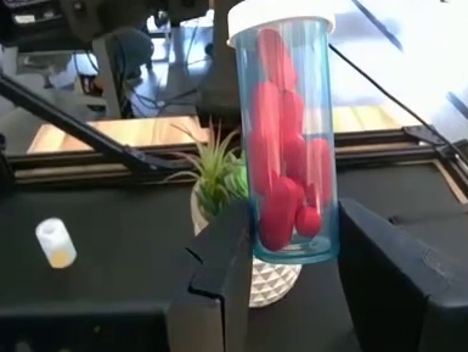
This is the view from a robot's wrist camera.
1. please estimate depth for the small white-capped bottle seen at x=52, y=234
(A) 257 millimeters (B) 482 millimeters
B
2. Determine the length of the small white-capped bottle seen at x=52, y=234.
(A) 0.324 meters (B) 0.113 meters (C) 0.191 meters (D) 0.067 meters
D
